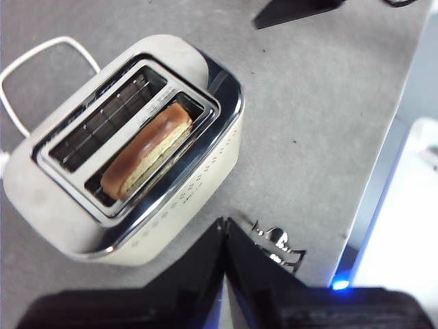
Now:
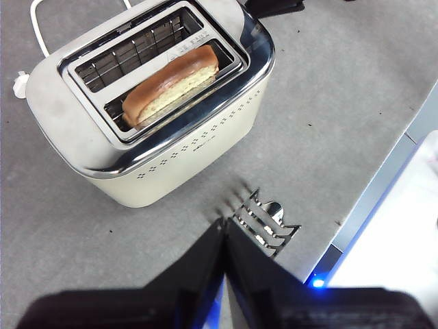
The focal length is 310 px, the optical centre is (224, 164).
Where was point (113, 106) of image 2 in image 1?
[94, 180]
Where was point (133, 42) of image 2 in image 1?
[101, 111]
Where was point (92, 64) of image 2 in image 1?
[66, 143]
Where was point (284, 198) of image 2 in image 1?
[284, 222]
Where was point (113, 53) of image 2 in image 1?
[84, 127]
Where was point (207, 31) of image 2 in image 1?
[172, 86]
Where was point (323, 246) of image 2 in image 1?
[333, 262]
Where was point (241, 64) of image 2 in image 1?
[213, 111]
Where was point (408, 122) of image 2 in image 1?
[391, 117]
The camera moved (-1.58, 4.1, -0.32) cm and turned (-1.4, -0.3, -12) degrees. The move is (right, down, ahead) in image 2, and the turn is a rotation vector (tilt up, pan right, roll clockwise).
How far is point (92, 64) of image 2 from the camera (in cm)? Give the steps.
In image 1: (66, 143)
Lens distortion: small
Corrected for the turn = (66, 143) rotated by (1.4, 0.3, 12) degrees = (76, 103)
Shift in y = 103 - 64 = 39 px
Pixels from centre = 103 - 164 = -61 px
Depth = (focal length * move down - pixels from centre * move ahead) / shift = (310 * 4.1 - (-61) * (-0.32)) / 39 = (1271 - 19.52) / 39 = 1251.48 / 39 = 32.1 cm
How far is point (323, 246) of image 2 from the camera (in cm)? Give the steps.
In image 1: (333, 262)
Lens distortion: small
Corrected for the turn = (333, 262) rotated by (1.4, 0.3, 12) degrees = (312, 274)
Shift in y = 274 - 246 = 28 px
Pixels from centre = 274 - 164 = 110 px
Depth = (focal length * move down - pixels from centre * move ahead) / shift = (310 * 4.1 - 110 * (-0.32)) / 28 = (1271 - (-35.2)) / 28 = 1306.2 / 28 = 46.6 cm
